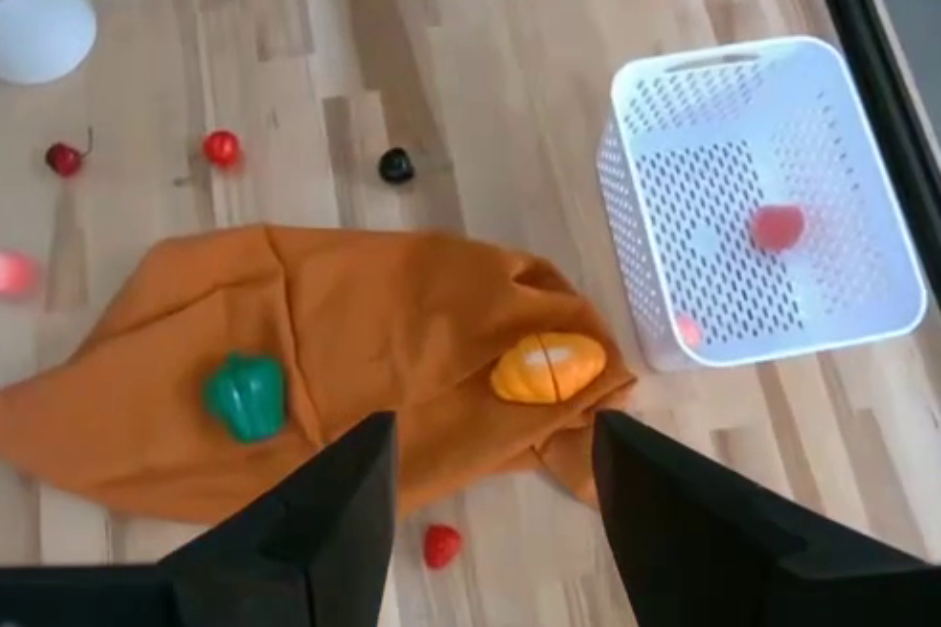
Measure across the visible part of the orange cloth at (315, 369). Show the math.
Actual span ≈ 38.7 cm
Opposite edges: (6, 387), (615, 352)
Apparent span = √((615 − 6)² + (387 − 352)²) = 610 px
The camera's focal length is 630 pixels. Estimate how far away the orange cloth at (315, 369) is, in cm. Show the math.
Depth = focal length × actual span / apparent span = 630 × 38.7 / 610 = 40.0 cm
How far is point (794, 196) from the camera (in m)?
0.437
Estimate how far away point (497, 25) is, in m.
0.483
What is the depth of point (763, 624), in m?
0.059
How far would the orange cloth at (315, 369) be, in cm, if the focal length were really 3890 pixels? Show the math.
Depth = focal length × actual span / apparent span = 3890 × 38.7 / 610 = 246.8 cm
